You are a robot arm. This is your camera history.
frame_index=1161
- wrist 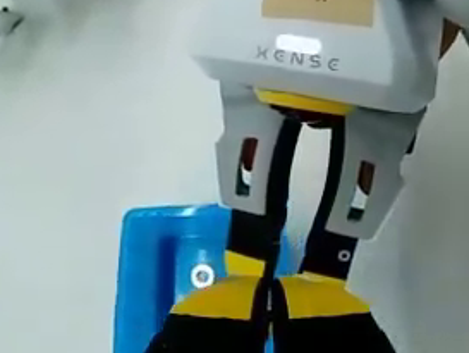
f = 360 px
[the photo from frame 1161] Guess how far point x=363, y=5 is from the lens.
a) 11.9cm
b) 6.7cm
b
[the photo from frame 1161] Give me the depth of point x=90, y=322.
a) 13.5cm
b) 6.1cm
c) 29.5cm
c
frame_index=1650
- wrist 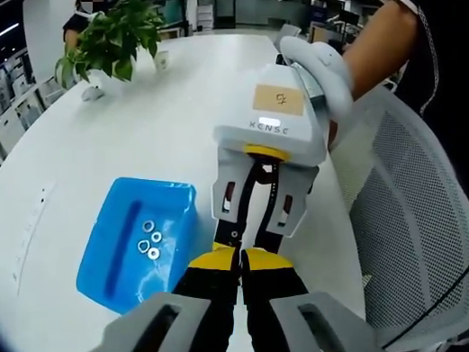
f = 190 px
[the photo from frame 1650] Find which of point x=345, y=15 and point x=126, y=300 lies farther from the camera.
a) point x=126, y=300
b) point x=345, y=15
b
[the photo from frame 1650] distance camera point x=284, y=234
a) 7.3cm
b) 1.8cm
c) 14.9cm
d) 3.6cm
c
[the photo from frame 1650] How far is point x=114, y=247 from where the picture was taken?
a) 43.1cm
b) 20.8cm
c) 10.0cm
b
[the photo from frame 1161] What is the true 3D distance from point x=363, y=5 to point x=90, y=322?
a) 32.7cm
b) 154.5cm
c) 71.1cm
a
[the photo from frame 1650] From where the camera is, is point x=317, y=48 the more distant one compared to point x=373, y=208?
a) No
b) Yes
a
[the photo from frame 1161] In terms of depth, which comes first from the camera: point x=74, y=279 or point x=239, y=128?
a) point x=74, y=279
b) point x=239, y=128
b
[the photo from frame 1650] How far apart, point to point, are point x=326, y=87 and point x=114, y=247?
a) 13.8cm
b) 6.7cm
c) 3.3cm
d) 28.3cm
d
